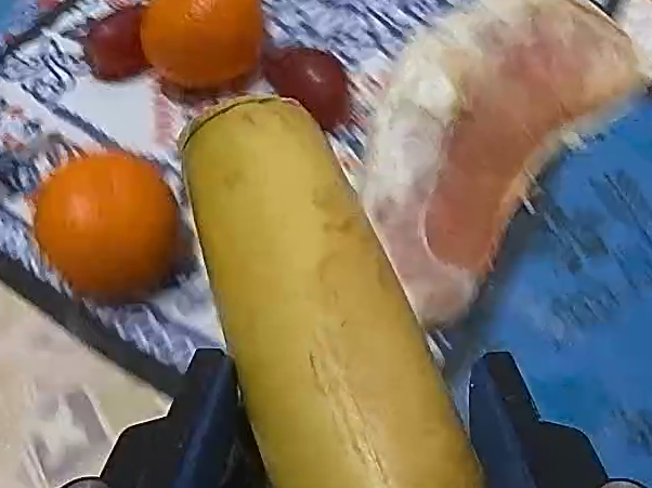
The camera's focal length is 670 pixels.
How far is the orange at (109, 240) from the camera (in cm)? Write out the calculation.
Physical size: about 3.4 cm
Opposite edges: (92, 152), (121, 299)
Size in pixels = sqrt((121 - 92)^2 + (299 - 152)^2) = 150 px
Depth = focal length * physical size / size in pixels = 670 * 3.4 / 150 = 15.2 cm
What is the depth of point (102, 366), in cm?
13.8
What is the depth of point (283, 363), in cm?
10.5
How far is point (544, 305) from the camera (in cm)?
14.6
